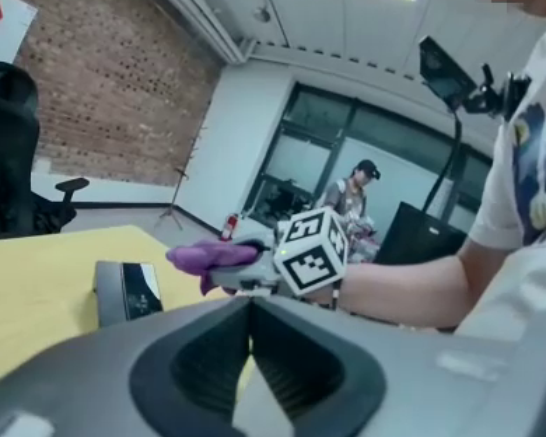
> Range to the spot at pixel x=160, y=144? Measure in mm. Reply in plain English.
The distance from the camera to the spot at pixel x=160, y=144 is 2329 mm.
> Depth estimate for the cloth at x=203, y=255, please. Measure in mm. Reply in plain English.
The distance between the lens and the cloth at x=203, y=255 is 278 mm.
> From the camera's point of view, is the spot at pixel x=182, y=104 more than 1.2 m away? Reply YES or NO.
YES.
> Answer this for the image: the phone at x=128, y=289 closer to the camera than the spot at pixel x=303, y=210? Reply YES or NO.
YES.
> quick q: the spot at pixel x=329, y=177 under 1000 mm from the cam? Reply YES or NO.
NO.
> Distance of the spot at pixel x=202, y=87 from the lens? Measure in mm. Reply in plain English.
Measured from the camera, the spot at pixel x=202, y=87 is 2487 mm away.
